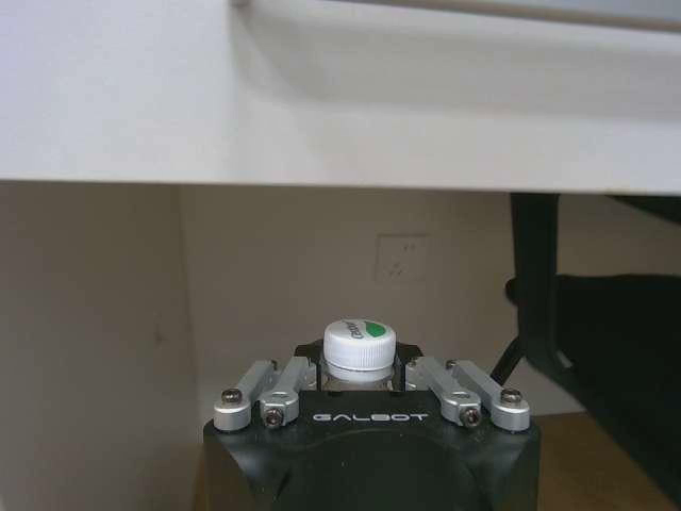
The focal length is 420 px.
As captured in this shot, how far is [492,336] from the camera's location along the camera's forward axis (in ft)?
2.635

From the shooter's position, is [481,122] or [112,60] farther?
[481,122]

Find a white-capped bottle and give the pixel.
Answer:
(361,345)

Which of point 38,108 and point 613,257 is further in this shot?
point 613,257

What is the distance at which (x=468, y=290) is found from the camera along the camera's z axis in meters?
0.759

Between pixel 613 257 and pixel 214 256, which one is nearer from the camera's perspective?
pixel 214 256

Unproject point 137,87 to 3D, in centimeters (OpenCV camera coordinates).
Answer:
(-5.9, -5.1, 12.4)

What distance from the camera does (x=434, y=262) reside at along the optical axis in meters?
0.729

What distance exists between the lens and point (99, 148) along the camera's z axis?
13.0cm

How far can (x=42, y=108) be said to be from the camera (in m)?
0.123

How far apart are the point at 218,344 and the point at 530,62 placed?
2.197 ft

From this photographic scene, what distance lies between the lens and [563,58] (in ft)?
0.450

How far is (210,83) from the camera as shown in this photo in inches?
4.98

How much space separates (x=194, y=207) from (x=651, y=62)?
0.586 meters

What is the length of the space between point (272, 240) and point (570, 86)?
55.8cm

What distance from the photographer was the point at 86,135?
0.128m

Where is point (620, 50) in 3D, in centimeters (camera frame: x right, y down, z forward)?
(9.6, -7.0, 13.9)

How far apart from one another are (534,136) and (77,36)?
0.486 ft
